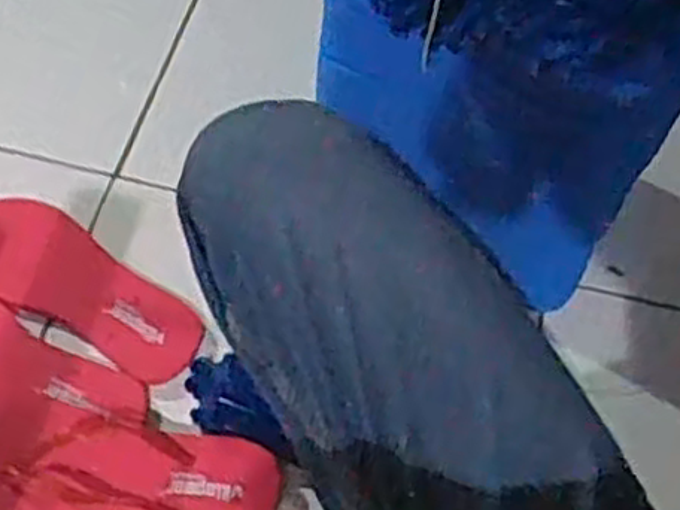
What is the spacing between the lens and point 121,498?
0.71m

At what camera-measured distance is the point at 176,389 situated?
2.520 ft

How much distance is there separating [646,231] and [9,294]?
55.6 cm

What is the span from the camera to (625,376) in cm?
81.2

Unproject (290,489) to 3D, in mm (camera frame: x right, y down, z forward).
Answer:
(-38, 169, 728)

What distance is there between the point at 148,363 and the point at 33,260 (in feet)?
0.44

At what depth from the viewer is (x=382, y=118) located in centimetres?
74.1

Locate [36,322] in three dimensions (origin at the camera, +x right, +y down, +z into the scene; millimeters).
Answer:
(-249, 55, 789)

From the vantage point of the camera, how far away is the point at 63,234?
823 mm

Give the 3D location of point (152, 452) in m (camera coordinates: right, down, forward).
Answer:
(-0.138, 0.143, 0.723)

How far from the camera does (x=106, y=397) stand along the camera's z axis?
0.76m

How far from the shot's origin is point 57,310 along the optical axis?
794 mm

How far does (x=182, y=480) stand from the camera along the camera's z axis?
72.2 centimetres

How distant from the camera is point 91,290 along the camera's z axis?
80.4cm

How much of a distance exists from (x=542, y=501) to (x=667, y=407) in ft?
1.20
